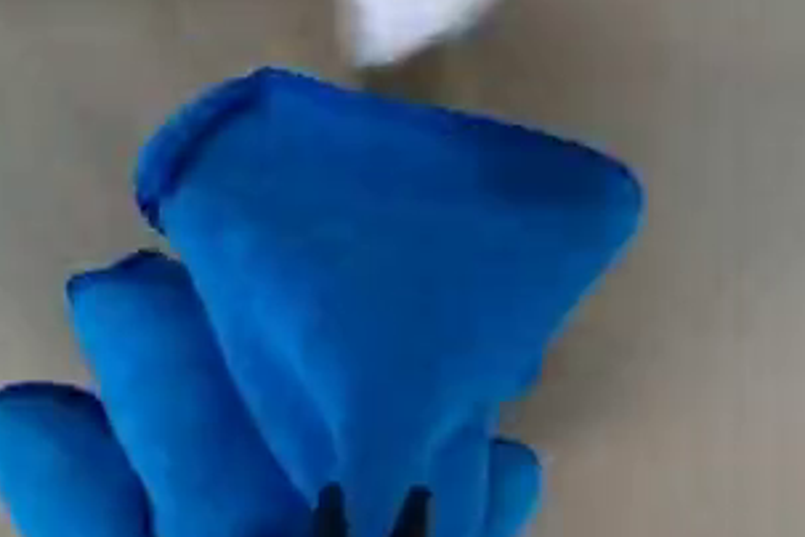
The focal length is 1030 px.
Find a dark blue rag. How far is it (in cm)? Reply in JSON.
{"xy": [378, 275], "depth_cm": 16.8}
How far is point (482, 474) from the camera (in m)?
0.165
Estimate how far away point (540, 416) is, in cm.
31.0
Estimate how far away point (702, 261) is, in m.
0.299
